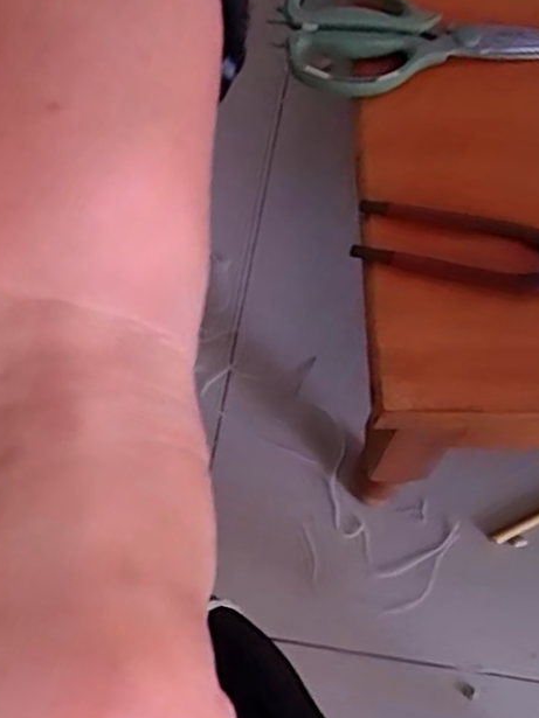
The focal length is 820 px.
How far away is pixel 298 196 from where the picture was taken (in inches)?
24.02

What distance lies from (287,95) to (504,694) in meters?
0.451

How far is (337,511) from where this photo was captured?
2.096ft

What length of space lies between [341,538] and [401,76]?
0.337 m

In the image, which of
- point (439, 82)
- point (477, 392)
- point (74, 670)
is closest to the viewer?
point (74, 670)

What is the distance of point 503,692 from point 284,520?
20.7cm

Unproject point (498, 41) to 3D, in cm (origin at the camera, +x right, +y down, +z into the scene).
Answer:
(14.9, -20.5, 53.9)

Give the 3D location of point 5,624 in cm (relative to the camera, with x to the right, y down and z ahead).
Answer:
(-2.5, 2.5, 7.7)

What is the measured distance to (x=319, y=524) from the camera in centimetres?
63.5

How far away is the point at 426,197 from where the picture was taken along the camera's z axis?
1.643 feet

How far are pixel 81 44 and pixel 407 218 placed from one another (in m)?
0.395

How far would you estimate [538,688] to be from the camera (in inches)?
23.15

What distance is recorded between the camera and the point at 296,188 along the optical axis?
23.83 inches

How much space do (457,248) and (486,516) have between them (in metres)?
0.258

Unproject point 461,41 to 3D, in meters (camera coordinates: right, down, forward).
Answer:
(0.123, -0.202, 0.532)

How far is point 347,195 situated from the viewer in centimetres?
57.6

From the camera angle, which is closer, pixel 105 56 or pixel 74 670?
pixel 74 670

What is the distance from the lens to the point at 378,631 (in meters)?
0.603

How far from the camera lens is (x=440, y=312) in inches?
18.09

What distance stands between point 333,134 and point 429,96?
0.212 ft

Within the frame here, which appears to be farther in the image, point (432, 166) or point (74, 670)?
point (432, 166)

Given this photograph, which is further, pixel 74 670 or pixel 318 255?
pixel 318 255

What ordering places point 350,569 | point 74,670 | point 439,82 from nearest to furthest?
point 74,670 → point 439,82 → point 350,569
